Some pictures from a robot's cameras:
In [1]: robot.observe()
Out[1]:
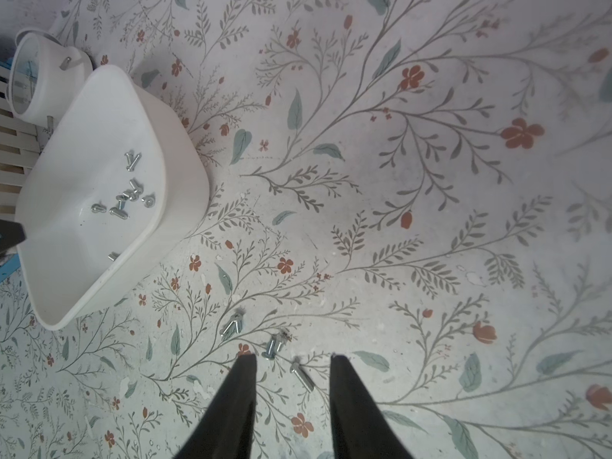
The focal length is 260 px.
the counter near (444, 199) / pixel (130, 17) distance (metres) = 0.41
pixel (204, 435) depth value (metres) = 0.06
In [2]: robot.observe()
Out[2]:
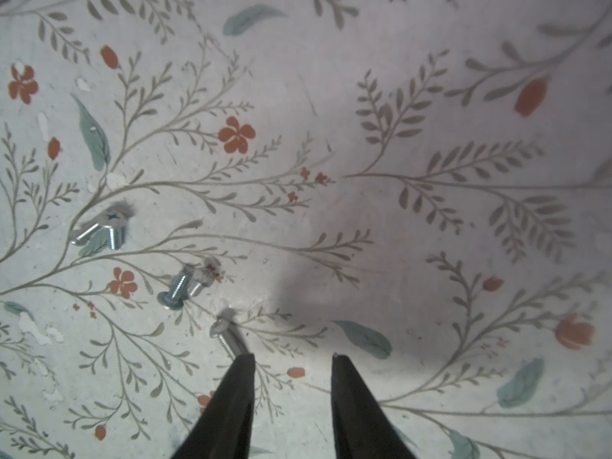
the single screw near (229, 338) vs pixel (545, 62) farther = single screw near (229, 338)
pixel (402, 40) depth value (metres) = 0.09
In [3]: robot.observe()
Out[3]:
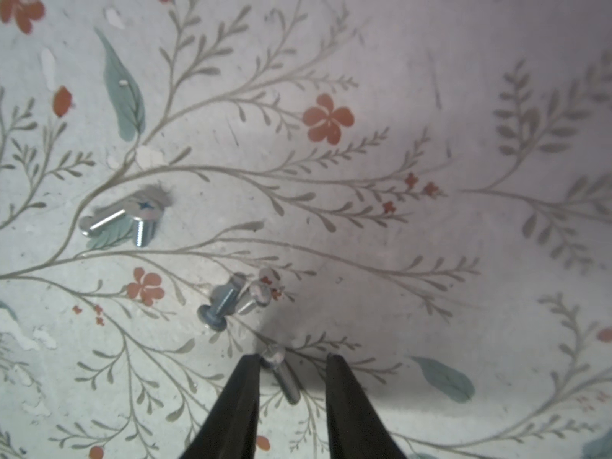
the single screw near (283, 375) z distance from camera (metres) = 0.10
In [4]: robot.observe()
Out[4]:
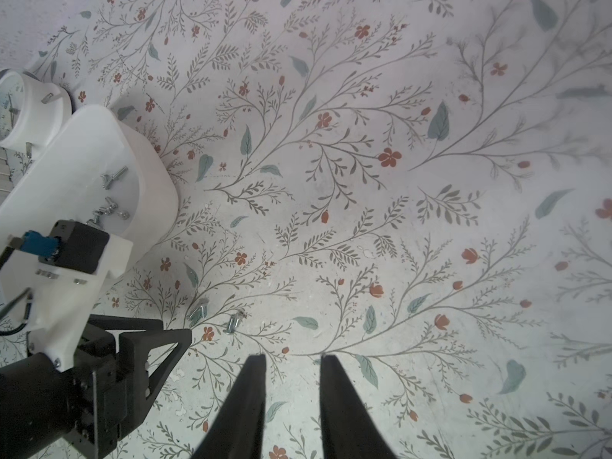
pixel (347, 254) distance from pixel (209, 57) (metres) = 0.28
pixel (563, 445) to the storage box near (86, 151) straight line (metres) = 0.54
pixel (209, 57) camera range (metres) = 0.31
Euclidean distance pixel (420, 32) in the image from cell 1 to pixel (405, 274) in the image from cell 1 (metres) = 0.16
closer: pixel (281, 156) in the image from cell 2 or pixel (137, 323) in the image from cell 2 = pixel (281, 156) in the image from cell 2
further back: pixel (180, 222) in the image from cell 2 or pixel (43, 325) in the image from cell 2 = pixel (43, 325) in the image from cell 2
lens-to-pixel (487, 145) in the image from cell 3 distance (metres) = 0.08
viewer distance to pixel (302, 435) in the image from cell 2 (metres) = 0.13
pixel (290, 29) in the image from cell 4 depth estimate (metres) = 0.28
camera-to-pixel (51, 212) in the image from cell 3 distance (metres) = 0.09
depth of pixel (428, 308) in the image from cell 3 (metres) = 0.09
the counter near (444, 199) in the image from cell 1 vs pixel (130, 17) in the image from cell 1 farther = pixel (130, 17) in the image from cell 1
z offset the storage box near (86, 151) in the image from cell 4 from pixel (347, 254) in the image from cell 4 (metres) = 0.06
